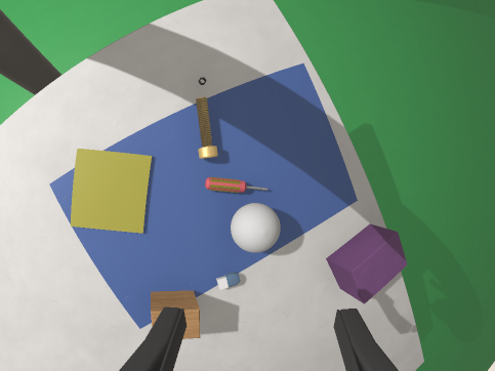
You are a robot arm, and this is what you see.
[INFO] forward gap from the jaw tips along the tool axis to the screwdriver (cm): 27.8
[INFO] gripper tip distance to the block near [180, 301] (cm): 27.4
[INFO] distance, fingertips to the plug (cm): 29.5
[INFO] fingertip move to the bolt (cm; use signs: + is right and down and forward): -7.2, -6.1, +28.1
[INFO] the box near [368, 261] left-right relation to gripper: right
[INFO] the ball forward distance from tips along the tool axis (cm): 23.2
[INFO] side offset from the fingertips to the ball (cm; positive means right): -0.7
